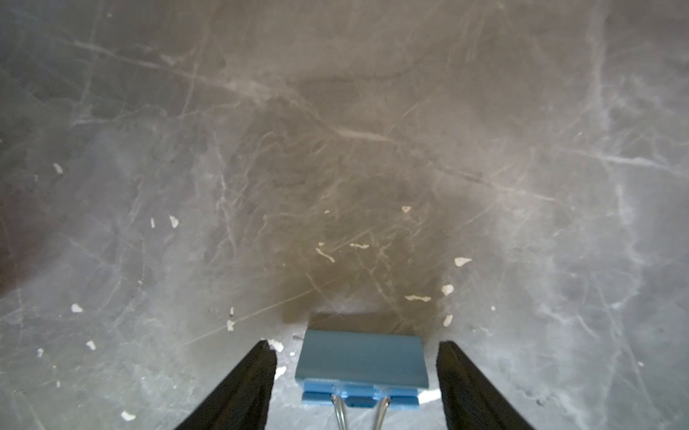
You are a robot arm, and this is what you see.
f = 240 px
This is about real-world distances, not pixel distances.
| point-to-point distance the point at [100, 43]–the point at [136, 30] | 1.6 centimeters |
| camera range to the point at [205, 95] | 9.5 centimeters |
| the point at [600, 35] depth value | 8.7 centimeters |
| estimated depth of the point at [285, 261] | 10.5 centimeters |
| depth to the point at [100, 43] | 9.4 centimeters |
